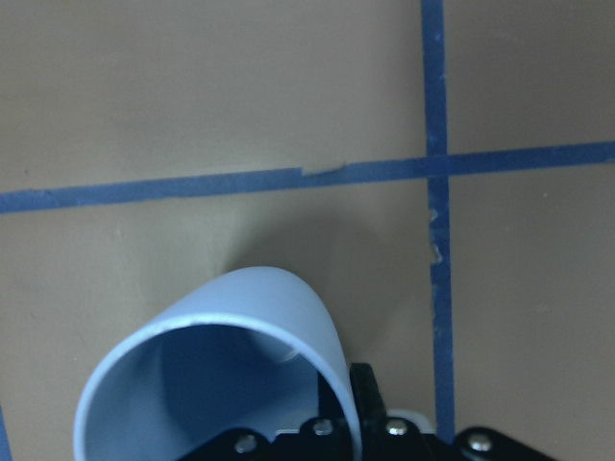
Q: What's the range from the camera to the surface at (x=337, y=24)?
A: roughly 19.9 centimetres
Q: Is the gap between the camera and the surface at (x=418, y=21) smaller than 10 centimetres?
A: no
Q: Compute the depth of the surface at (x=187, y=42) in camera coordinates.
A: roughly 20.2 centimetres
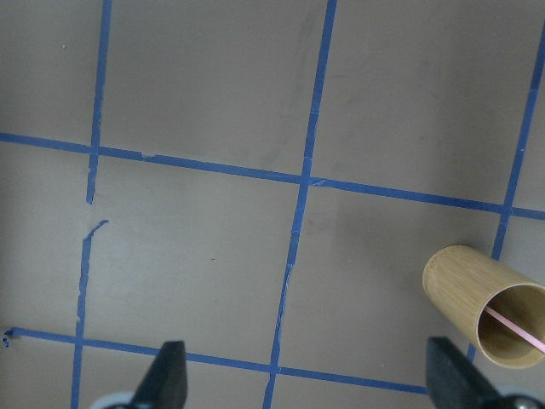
Q: What's the range from the camera to the surface at (x=473, y=217)?
A: roughly 45.5 centimetres
Q: Is the gap between the camera and the surface at (x=521, y=170) smaller than 60 centimetres?
A: yes
Q: Compute the depth of the surface at (x=292, y=387) in camera coordinates.
A: roughly 49.2 centimetres
